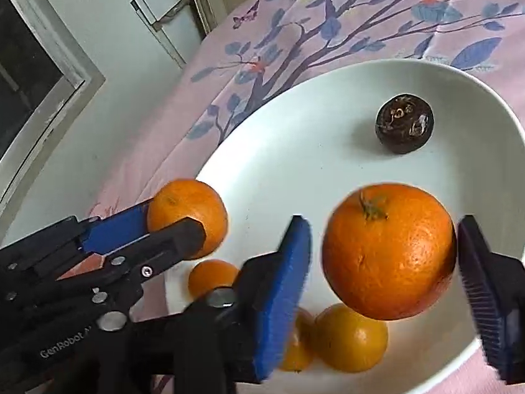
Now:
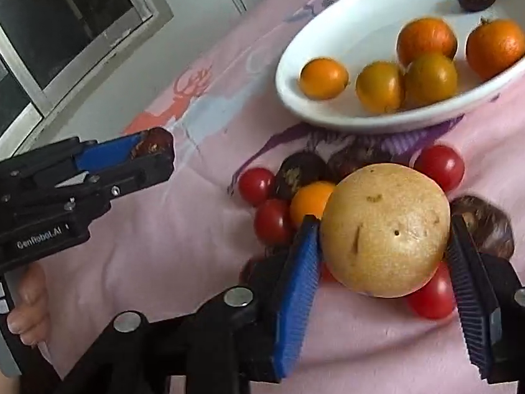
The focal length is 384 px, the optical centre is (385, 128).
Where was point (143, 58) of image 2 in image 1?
[80, 131]
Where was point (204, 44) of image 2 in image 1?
[142, 103]
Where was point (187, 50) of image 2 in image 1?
[125, 113]
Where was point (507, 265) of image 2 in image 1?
on the gripper
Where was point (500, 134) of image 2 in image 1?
out of view
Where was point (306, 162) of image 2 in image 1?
out of view
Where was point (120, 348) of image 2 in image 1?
on the gripper
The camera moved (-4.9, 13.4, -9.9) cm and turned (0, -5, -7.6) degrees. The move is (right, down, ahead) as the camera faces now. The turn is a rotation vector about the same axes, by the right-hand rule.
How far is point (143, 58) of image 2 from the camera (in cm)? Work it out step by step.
In image 1: (80, 131)
Lens distortion: too large to triangulate
Estimated depth ≈ 115.6 cm
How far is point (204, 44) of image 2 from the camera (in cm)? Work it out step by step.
In image 1: (142, 103)
Lens distortion: too large to triangulate
Estimated depth ≈ 139.3 cm
